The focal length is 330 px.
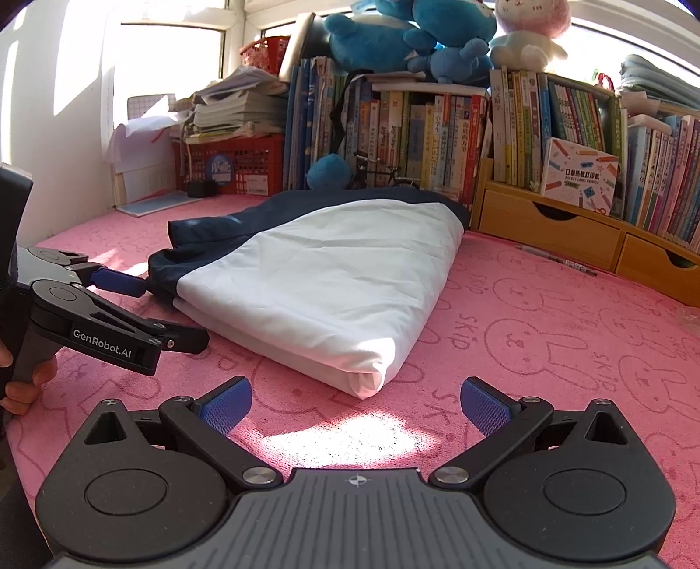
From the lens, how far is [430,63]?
44.6 cm

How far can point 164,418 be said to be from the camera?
0.241 feet

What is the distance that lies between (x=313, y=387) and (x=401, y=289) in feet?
0.31

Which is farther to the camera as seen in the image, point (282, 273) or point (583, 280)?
point (583, 280)

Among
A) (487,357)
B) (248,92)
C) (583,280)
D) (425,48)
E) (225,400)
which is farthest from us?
(248,92)

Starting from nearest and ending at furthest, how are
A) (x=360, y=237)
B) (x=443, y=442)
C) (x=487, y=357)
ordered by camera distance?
(x=443, y=442) → (x=487, y=357) → (x=360, y=237)

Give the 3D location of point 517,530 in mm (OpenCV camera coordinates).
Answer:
(26, 37, 39)

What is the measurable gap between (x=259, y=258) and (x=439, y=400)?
18.5cm

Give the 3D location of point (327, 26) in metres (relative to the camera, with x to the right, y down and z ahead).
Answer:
(-0.052, -0.485, 0.425)

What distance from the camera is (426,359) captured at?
22.6cm

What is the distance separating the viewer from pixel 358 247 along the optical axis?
283 mm

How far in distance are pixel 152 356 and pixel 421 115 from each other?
0.56m

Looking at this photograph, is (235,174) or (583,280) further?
(235,174)

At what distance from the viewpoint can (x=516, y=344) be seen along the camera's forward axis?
24.5 centimetres

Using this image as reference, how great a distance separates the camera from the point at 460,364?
0.22 meters

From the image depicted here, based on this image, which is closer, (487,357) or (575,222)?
(487,357)

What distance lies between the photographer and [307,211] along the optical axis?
341mm

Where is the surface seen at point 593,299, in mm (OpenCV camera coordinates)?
(290, -3, 327)

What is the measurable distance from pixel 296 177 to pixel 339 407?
1.702 feet

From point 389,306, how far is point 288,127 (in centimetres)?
49.7

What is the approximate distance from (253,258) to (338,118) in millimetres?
381

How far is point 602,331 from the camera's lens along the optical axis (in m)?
0.27

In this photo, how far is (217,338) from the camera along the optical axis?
0.742 ft
